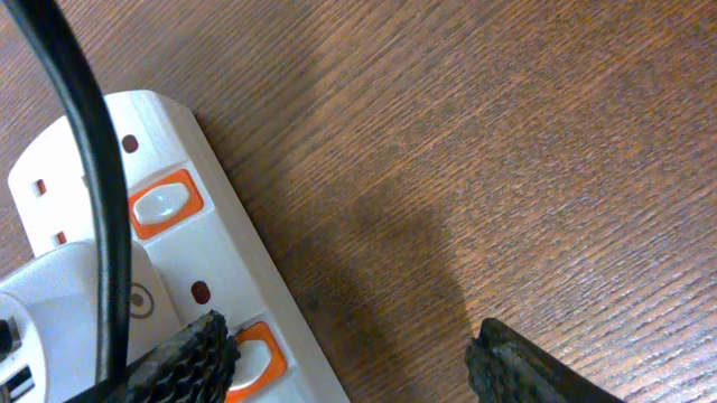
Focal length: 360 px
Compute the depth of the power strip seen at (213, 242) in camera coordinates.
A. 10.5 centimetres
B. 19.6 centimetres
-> A
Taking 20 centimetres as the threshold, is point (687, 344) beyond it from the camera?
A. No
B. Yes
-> A
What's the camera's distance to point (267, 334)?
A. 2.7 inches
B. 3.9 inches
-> B
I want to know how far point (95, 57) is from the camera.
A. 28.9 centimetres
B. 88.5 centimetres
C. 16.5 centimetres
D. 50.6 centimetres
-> C
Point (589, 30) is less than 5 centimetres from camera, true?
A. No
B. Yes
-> A
